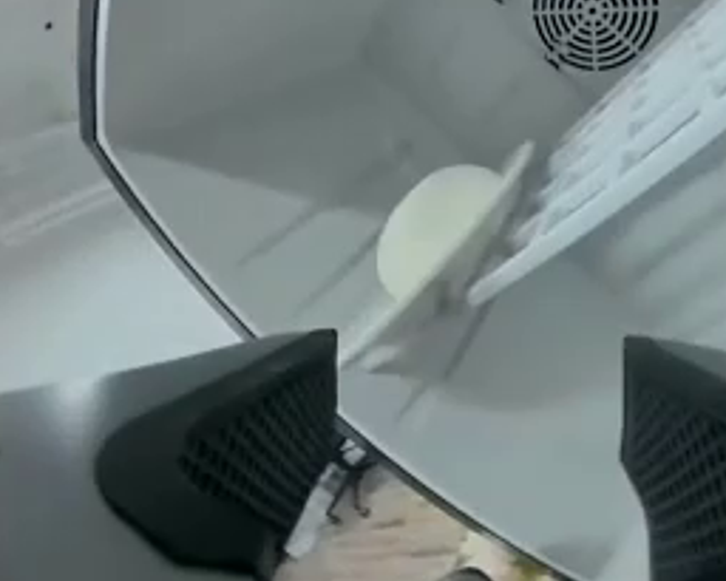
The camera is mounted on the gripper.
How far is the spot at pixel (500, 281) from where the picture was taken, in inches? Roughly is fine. 6
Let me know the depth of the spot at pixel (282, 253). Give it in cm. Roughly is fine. 26
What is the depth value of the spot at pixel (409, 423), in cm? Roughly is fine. 25
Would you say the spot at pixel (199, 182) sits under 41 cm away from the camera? Yes.
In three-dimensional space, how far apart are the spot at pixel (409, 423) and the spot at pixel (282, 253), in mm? 118
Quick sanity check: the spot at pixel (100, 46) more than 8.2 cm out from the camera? Yes.
